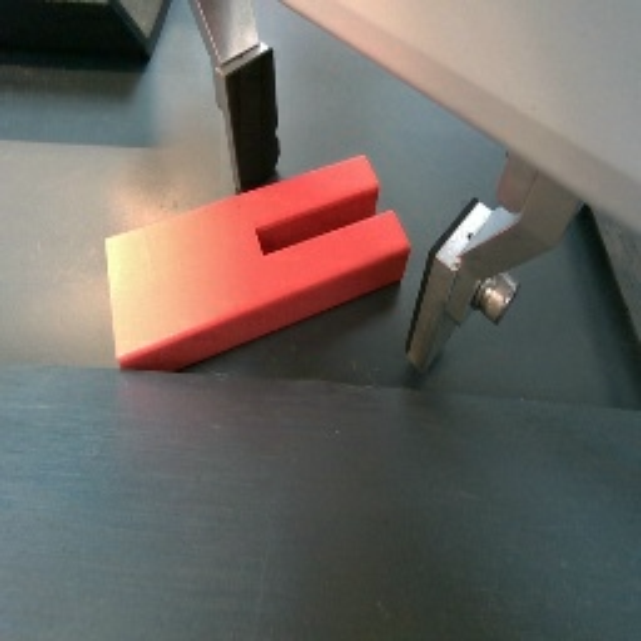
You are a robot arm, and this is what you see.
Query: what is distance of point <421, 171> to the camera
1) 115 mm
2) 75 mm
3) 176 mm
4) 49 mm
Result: 3
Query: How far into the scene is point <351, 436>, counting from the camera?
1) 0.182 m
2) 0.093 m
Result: 2
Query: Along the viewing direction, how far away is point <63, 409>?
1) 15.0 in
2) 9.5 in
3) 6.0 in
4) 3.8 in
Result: 4
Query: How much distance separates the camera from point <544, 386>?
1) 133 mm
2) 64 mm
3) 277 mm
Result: 1
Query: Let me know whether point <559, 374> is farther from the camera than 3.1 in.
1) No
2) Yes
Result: 2
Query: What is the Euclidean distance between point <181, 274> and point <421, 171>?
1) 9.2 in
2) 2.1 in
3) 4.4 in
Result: 3
